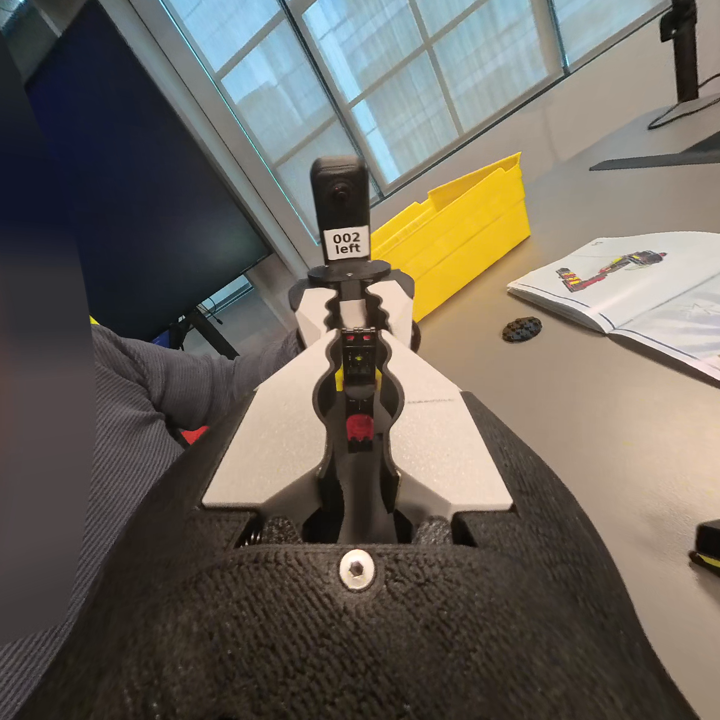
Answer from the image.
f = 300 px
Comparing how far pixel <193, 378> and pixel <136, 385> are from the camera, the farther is pixel <193, 378>.
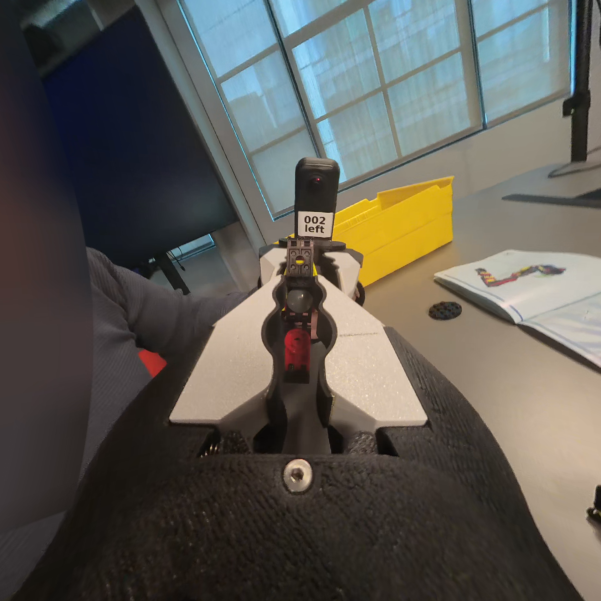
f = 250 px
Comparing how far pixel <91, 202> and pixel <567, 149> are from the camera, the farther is pixel <567, 149>.
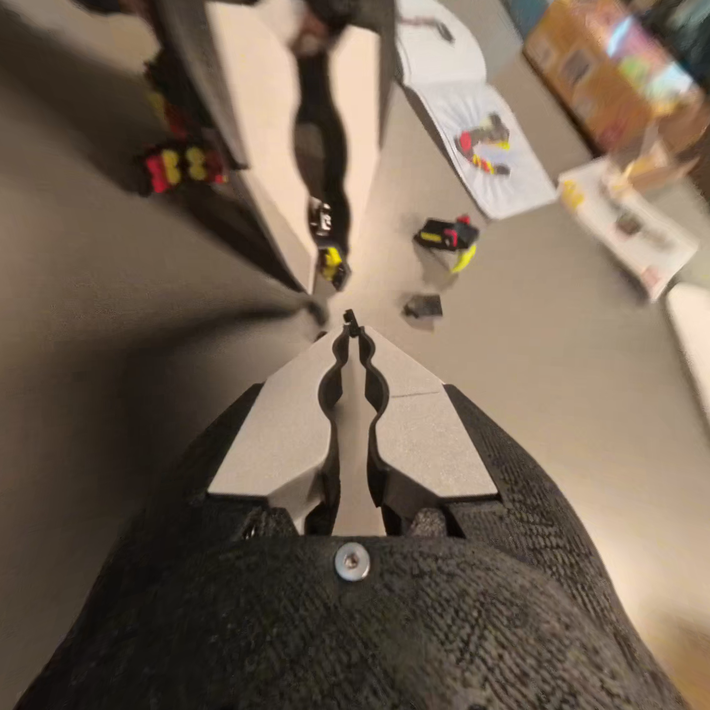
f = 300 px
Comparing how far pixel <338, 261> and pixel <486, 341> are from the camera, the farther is pixel <486, 341>.
